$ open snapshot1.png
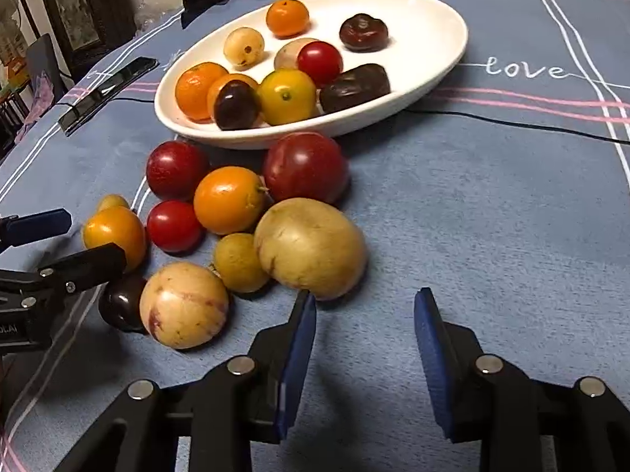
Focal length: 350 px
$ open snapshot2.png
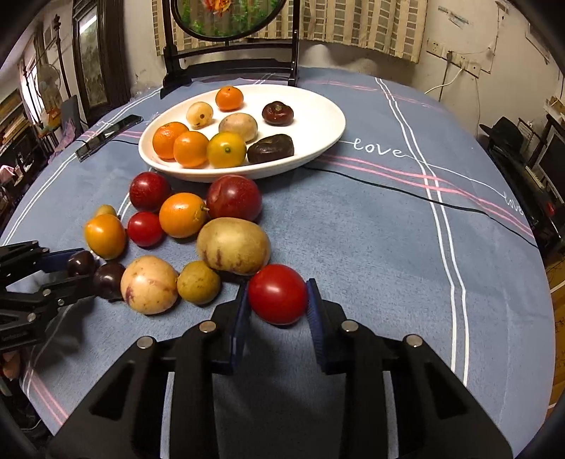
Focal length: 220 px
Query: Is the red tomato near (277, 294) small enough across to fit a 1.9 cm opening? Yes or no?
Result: No
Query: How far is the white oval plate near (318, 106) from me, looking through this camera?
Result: Around 26.6 cm.
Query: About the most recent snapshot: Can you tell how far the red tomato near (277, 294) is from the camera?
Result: It's roughly 10.0 cm from the lens.
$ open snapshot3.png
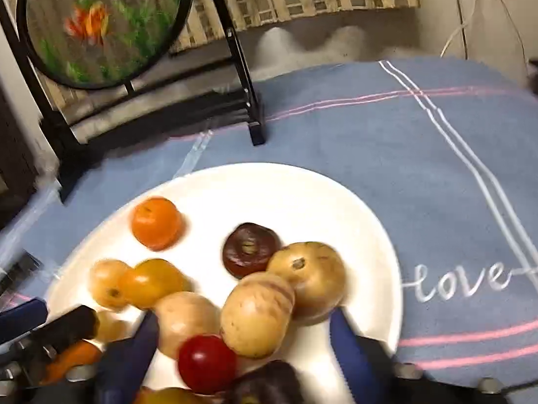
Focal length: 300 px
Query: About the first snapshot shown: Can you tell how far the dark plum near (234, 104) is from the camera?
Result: 17.3 cm, roughly.
